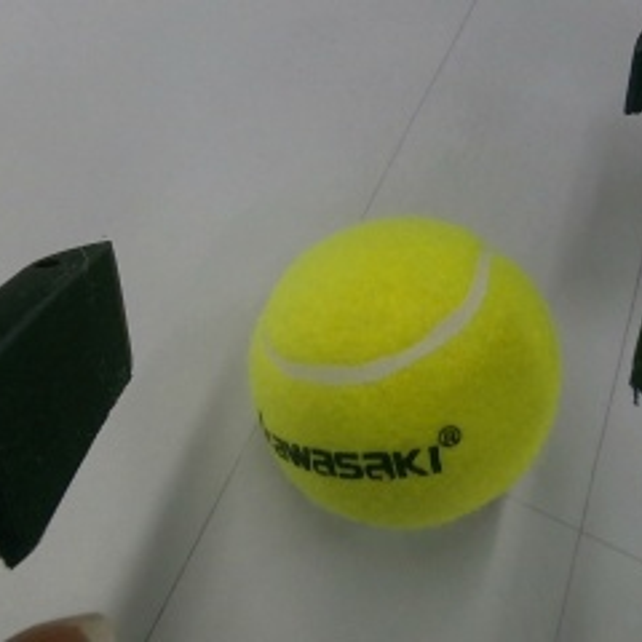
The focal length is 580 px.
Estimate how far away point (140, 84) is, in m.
0.19
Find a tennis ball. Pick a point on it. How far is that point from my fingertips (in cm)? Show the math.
Where the fingertips would meet: pixel (370, 296), depth ≈ 10.8 cm
Tennis ball: pixel (405, 365), depth ≈ 10.0 cm
Ahead = object depth − fingertip depth = 10.0 − 10.8 = -0.8 cm
Right of the fingertips ≈ 0.6 cm
Down from the fingertips ≈ 1.2 cm
Total distance = √(ahead² + right² + down²) = √((-0.8)² + 0.6² + 1.2²) = 1.6 cm
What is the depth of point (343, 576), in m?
0.14
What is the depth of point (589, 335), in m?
0.19
